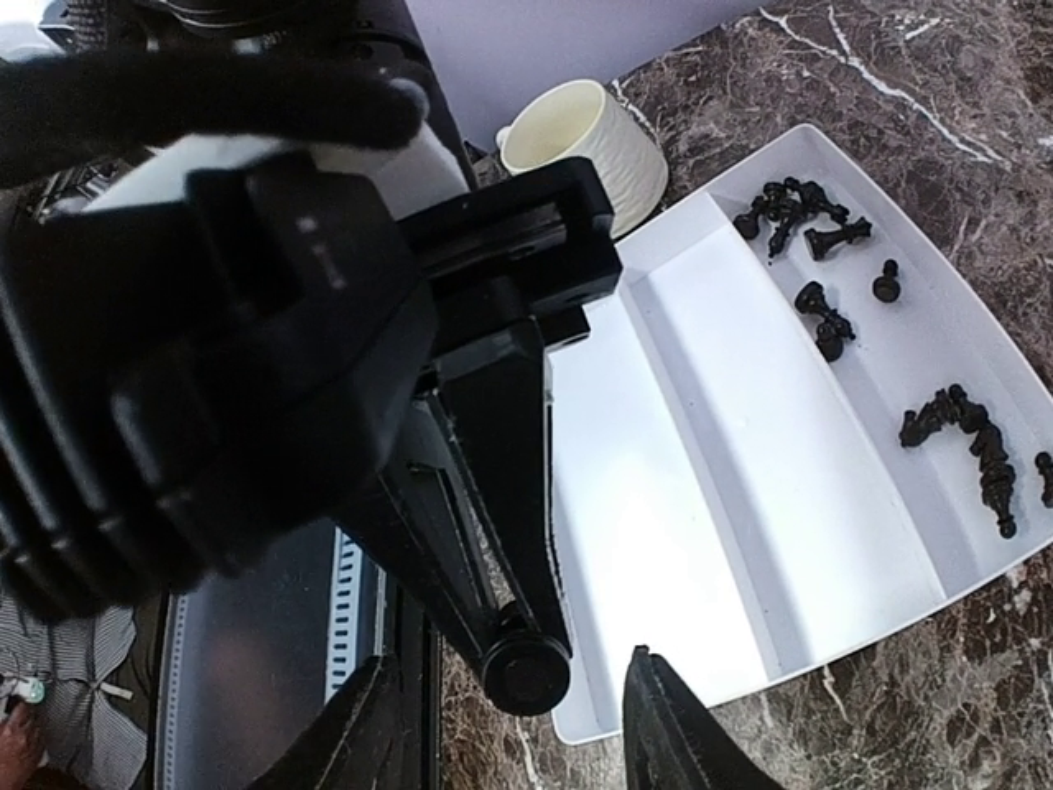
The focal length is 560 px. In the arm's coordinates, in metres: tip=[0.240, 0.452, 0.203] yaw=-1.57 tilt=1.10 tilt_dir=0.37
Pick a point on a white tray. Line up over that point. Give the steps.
White tray: at (751, 527)
Where the gripper would land: (566, 683)
Error right in the picture ≈ 0.009 m
Error up in the picture ≈ 0.072 m
Picture right, in the arm's axes = (cos(yaw), sin(yaw)) = (cos(-1.57), sin(-1.57)) = (0.001, -1.000)
Picture up, in the arm's axes = (-sin(yaw), cos(yaw)) = (1.000, 0.001)
Move = error right × picture right + error up × picture up = 0.009 × (0.001, -1.000) + 0.072 × (1.000, 0.001) = (0.072, -0.009) m
Goal = tip + move = (0.240, 0.452) + (0.072, -0.009) = (0.312, 0.443) m
Distance to move = √(0.072² + (-0.009)²) = 0.073 m
Already lined up (within 0.02 m)? 0.073 ≥ 0.02, so no
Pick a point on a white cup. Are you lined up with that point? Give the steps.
White cup: at (553, 132)
Where the gripper would land: (566, 683)
Error right in the picture ≈ -0.050 m
Error up in the picture ≈ 0.367 m
Picture right, in the arm's axes = (cos(yaw), sin(yaw)) = (cos(-1.57), sin(-1.57)) = (0.001, -1.000)
Picture up, in the arm's axes = (-sin(yaw), cos(yaw)) = (1.000, 0.001)
Move = error right × picture right + error up × picture up = -0.050 × (0.001, -1.000) + 0.367 × (1.000, 0.001) = (0.367, 0.050) m
Goal = tip + move = (0.240, 0.452) + (0.367, 0.050) = (0.607, 0.502) m
Distance to move = √(0.367² + 0.050²) = 0.370 m
Lined up (within 0.02 m)? 0.370 ≥ 0.02, so no
